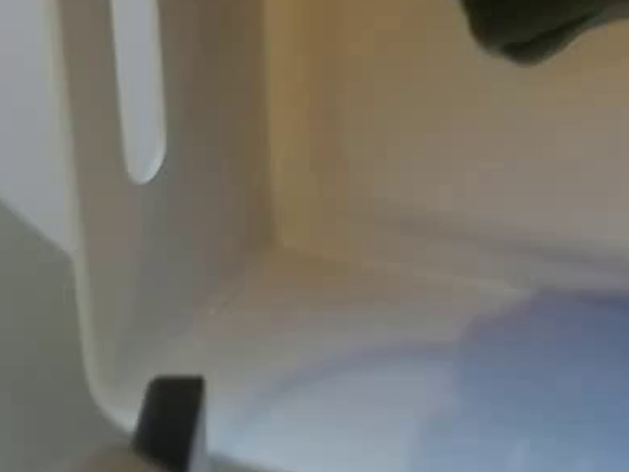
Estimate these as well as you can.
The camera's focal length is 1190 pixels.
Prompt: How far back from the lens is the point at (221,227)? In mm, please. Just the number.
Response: 565

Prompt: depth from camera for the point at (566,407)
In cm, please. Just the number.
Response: 51.2

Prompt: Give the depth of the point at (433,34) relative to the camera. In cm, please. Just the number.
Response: 53.5

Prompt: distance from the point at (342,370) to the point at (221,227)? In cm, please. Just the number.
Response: 9.1

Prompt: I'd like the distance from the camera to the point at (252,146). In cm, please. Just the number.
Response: 57.2

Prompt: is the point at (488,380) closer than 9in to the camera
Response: no

